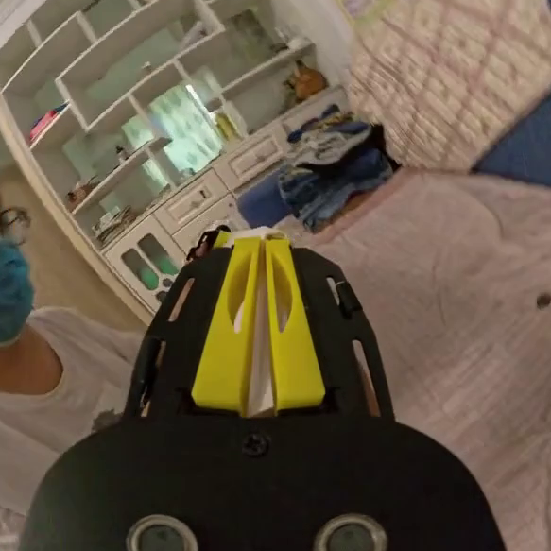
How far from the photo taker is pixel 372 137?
44.39 inches

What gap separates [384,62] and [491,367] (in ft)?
3.997

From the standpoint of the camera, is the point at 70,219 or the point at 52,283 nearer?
the point at 70,219

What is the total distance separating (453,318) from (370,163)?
2.827 ft

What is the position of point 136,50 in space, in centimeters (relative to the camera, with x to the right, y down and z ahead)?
(-137.0, -212.2, 178.3)

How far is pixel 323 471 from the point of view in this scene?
4.6 cm

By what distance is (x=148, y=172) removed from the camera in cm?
235.7

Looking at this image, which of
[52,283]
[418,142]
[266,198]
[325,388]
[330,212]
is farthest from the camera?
[52,283]

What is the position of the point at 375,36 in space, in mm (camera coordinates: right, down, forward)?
(465, -1074, 854)

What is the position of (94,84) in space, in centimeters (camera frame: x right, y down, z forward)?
(-180.5, -180.5, 181.9)

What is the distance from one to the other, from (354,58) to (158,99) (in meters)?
1.949

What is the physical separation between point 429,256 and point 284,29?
236.0 centimetres

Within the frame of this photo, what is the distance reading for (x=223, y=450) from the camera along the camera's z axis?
0.049 meters

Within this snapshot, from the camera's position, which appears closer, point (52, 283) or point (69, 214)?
point (69, 214)

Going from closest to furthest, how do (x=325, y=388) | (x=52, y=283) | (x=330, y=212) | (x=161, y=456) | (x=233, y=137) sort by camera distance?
(x=161, y=456) → (x=325, y=388) → (x=330, y=212) → (x=233, y=137) → (x=52, y=283)

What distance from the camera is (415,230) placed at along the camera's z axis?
0.820 metres

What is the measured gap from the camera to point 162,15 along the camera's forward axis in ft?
4.673

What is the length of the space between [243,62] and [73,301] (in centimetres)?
323.2

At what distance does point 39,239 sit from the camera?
95.49 inches

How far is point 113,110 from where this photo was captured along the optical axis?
1.636m

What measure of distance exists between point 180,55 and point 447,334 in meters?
2.289

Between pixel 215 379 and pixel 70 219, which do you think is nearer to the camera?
pixel 215 379

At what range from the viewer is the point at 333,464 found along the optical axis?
0.047 meters
